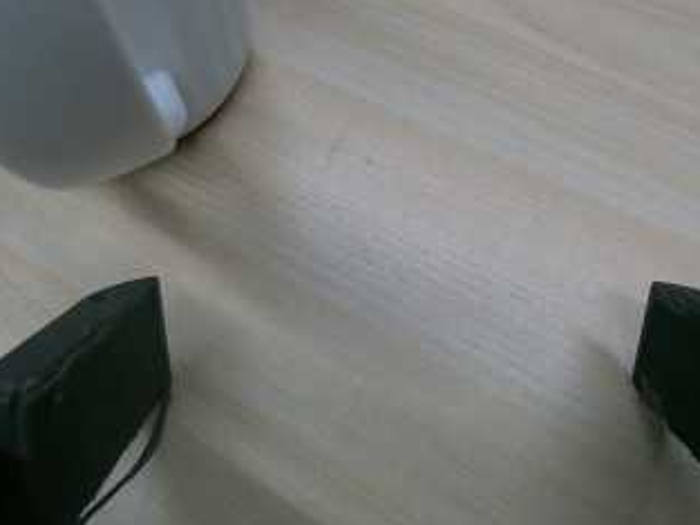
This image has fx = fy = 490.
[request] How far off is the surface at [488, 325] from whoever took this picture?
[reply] Maybe 102 millimetres.
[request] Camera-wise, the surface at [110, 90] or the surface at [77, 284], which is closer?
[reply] Pretty sure it's the surface at [110, 90].
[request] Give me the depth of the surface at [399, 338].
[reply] The surface at [399, 338] sits about 101 millimetres away.
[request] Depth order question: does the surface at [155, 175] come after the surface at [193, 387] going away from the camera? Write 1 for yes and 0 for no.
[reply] 1
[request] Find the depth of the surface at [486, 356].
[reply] 99 millimetres.
